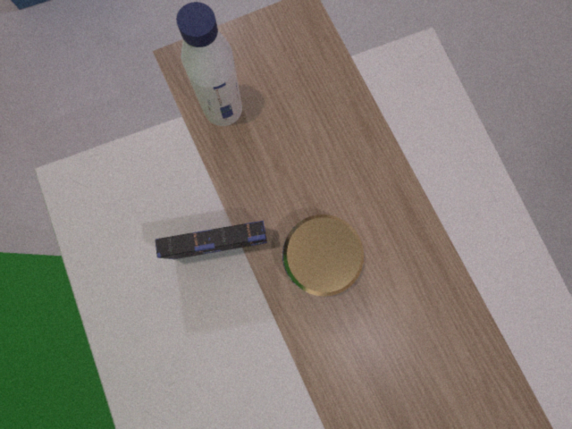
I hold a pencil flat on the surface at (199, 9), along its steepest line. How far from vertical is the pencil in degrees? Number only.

90

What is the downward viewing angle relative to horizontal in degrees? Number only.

81

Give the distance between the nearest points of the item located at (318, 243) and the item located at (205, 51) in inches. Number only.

5.7

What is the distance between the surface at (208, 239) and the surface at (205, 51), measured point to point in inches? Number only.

6.5

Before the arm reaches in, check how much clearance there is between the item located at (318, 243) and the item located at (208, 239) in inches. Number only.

0.7

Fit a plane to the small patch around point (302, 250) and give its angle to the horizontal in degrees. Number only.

0

